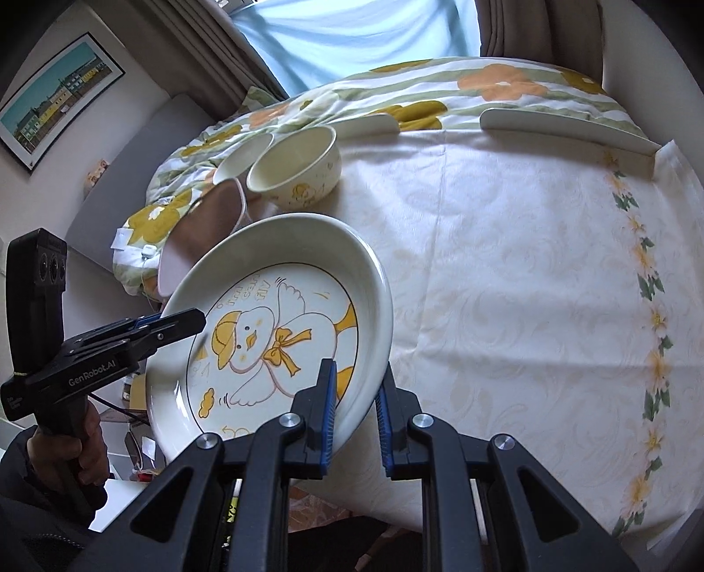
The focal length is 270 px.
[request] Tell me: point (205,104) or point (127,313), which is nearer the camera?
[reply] It's point (127,313).
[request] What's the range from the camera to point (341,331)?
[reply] Roughly 0.134 m from the viewpoint.
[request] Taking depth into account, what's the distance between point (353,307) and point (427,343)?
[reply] It comes to 0.070 m.
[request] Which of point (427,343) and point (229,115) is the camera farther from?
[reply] Point (229,115) is the farther one.
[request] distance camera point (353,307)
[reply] Its depth is about 0.137 m.
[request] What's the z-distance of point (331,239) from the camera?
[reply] The camera is 0.148 m from point (331,239).
